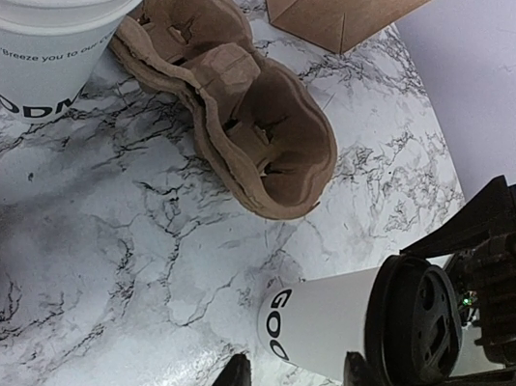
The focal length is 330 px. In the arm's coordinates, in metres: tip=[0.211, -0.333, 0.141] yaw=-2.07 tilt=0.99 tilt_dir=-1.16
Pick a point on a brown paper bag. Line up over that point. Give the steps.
Brown paper bag: at (333, 3)
Where the gripper would land: (157, 325)
Gap right in the image: about 0.113 m
Gap up in the image: about 0.298 m
Image right, in the arm's axes = (cos(yaw), sin(yaw)) = (cos(-2.07), sin(-2.07)) = (-0.479, -0.878)
Image up, in the arm's axes = (-sin(yaw), cos(yaw)) = (0.878, -0.479)
Move = gap right * image right + gap up * image up = 0.113 * (-0.479, -0.878) + 0.298 * (0.878, -0.479) = (0.208, -0.242) m
Target = tip + move = (0.211, -0.333) + (0.208, -0.242) = (0.419, -0.575) m
Length of the move = sqrt(0.208^2 + (-0.242)^2) = 0.319 m
Already lined up (within 0.02 m)? 0.319 >= 0.02, so no
